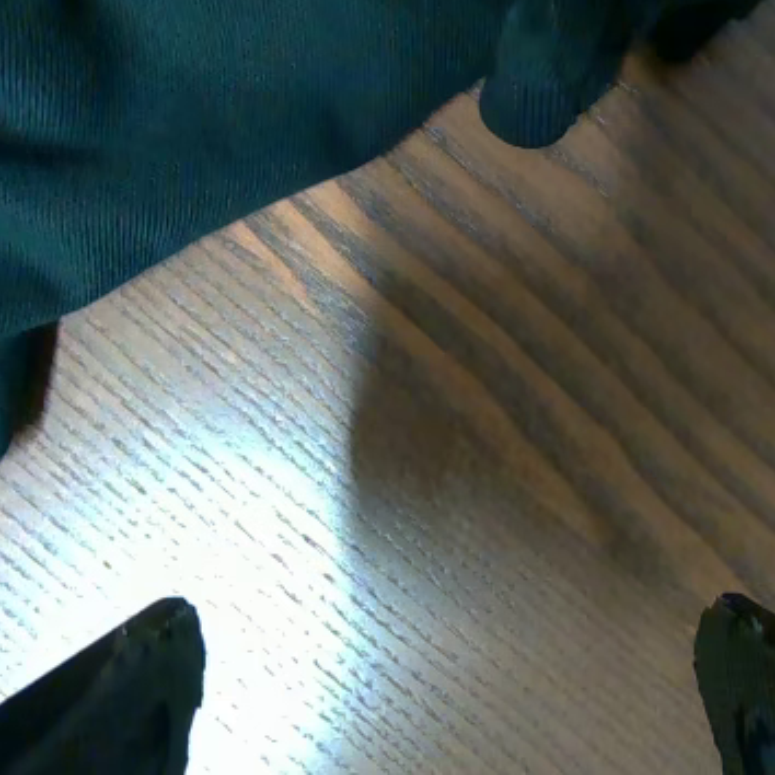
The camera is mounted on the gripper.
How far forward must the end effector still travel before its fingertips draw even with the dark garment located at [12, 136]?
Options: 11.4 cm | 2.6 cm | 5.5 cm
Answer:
5.5 cm
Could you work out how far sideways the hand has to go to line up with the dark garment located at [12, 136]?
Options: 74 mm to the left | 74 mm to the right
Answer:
74 mm to the left
